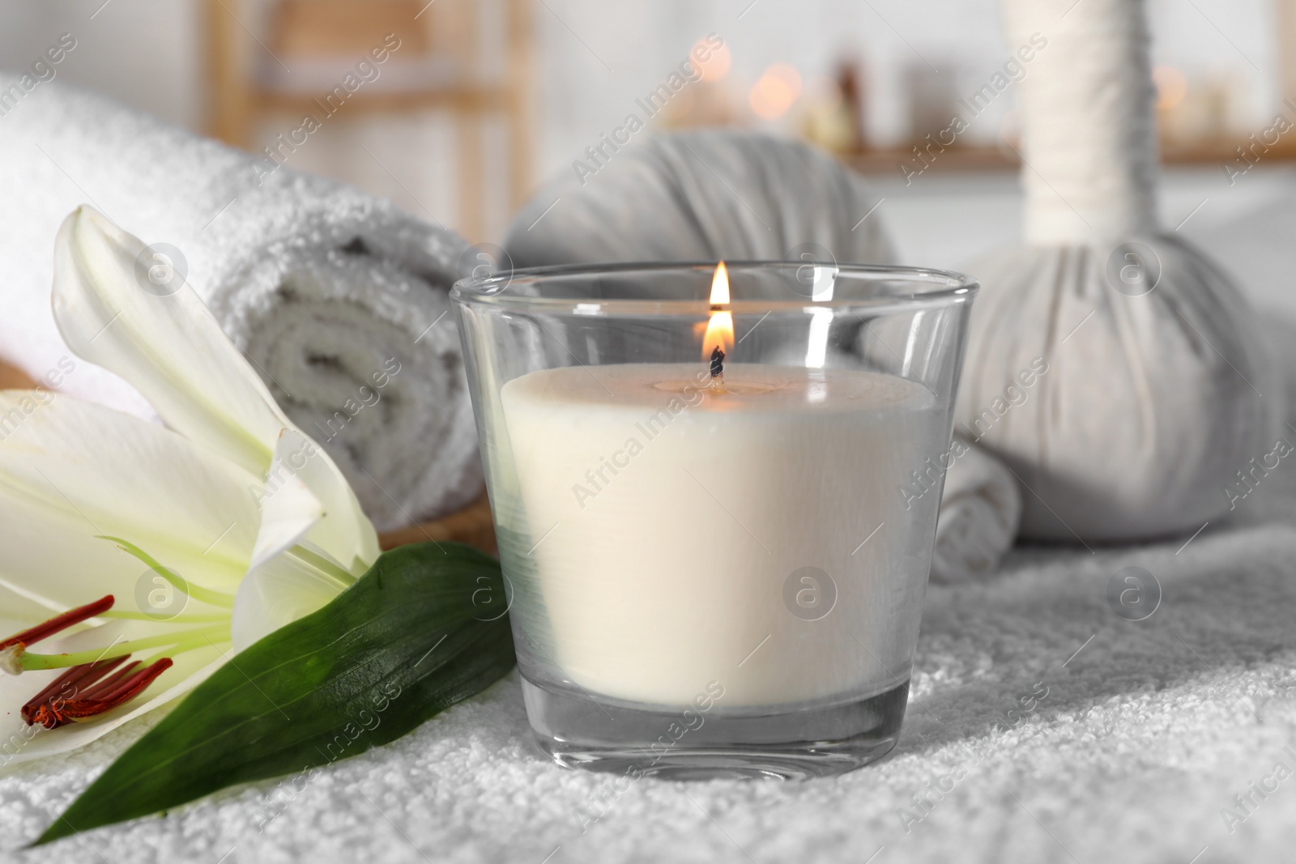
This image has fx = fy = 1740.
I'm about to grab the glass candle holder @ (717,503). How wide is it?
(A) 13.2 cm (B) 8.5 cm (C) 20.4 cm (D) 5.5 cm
B
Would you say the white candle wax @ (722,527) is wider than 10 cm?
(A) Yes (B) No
B
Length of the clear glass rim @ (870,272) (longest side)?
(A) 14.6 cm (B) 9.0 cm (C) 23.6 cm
B
